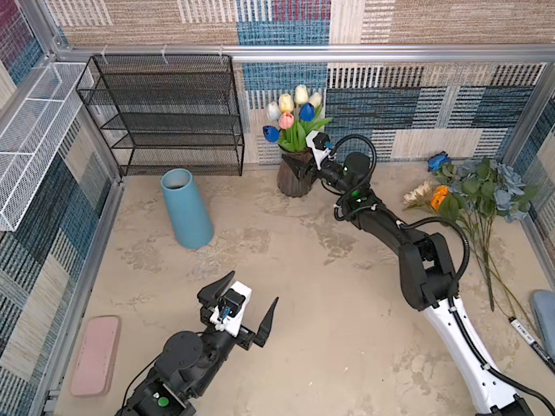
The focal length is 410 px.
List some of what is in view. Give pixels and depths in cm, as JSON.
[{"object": "teal cylindrical vase", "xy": [189, 214], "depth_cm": 96.6}, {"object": "white wire mesh basket", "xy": [52, 104], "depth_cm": 89.5}, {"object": "black wire mesh shelf", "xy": [156, 115], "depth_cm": 113.0}]
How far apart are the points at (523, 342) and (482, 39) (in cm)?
71.0
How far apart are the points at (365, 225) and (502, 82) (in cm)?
56.8
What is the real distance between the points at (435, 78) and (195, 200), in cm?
69.5
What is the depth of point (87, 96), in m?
0.92
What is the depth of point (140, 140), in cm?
116.2
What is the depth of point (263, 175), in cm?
122.3
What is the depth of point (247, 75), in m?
1.05
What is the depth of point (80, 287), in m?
1.03
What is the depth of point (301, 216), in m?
1.12
